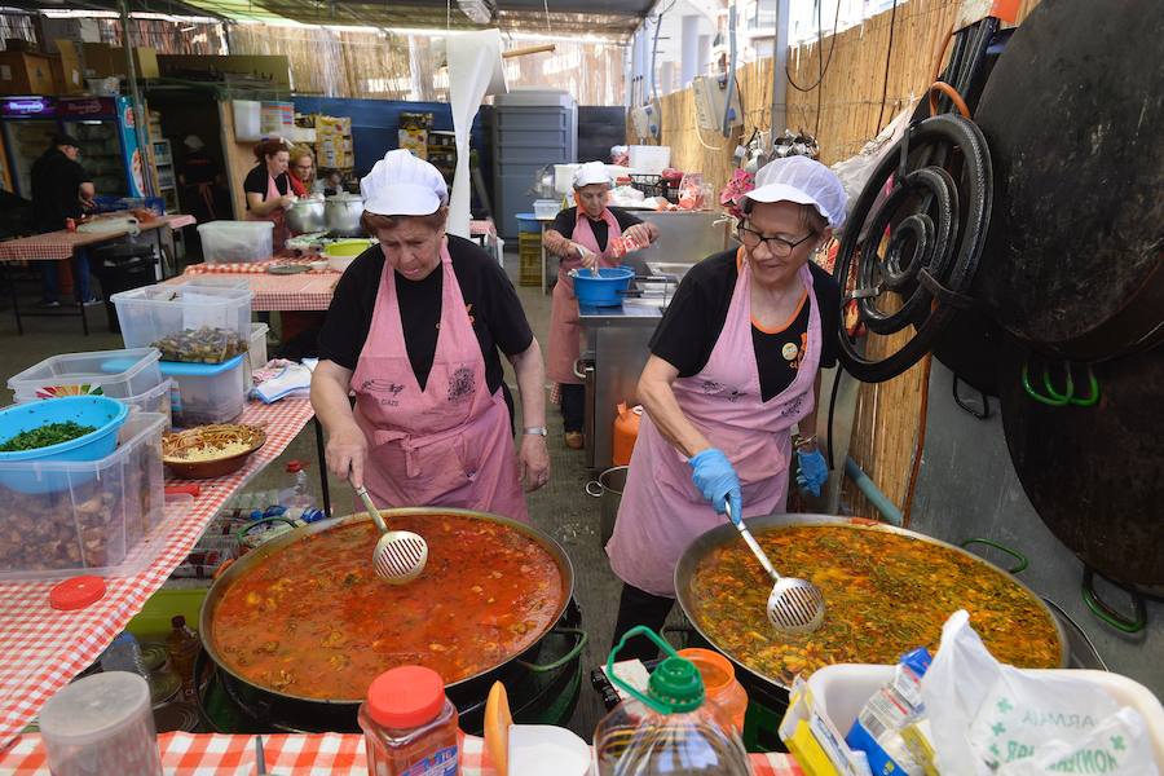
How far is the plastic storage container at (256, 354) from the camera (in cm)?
349.4
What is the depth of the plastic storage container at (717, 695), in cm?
126.5
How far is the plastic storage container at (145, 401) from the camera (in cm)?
260.7
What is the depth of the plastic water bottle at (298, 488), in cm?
376.8
